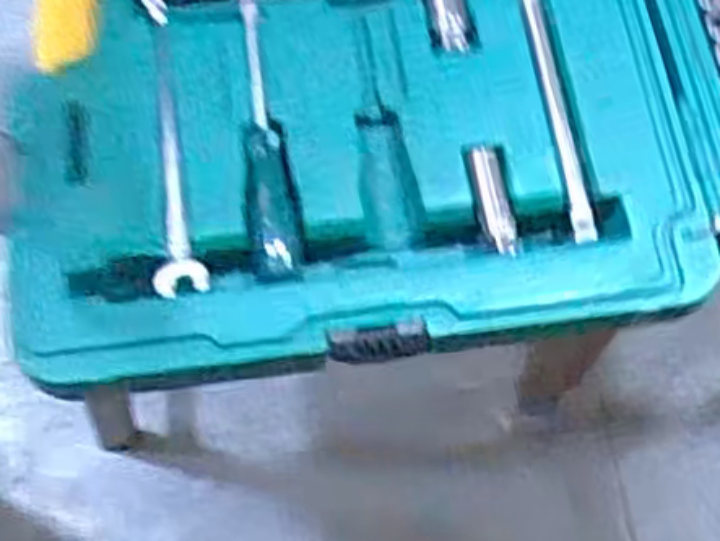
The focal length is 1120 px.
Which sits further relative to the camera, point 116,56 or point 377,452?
point 377,452

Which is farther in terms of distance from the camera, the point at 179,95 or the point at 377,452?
the point at 377,452

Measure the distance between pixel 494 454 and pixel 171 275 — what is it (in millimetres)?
504

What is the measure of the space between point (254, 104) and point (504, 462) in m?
0.504

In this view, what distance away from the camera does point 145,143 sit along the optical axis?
25.20 inches

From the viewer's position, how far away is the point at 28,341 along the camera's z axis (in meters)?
0.571

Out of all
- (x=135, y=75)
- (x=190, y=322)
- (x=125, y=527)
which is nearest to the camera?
(x=190, y=322)

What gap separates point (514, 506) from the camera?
1.020 m

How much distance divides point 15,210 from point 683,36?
1.273 feet

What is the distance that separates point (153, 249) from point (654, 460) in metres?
0.605

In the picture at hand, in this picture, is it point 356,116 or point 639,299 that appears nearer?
point 639,299

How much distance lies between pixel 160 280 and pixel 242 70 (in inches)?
5.57

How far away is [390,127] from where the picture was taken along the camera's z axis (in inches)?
25.56

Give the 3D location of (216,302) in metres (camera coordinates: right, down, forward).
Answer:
(-0.076, 0.017, 0.599)

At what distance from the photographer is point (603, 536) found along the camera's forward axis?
1014 millimetres

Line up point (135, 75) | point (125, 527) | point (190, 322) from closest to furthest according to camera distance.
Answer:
point (190, 322) → point (135, 75) → point (125, 527)

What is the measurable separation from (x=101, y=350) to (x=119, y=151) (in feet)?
0.400

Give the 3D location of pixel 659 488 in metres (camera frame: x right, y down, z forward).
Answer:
(0.275, 0.200, 1.032)

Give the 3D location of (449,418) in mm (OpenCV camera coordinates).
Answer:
(81, 134, 1021)

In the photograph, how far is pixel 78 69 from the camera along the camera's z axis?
2.150 feet

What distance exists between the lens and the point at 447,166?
631mm

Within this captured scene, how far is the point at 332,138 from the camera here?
64.9 centimetres

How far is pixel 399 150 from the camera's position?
0.644 meters
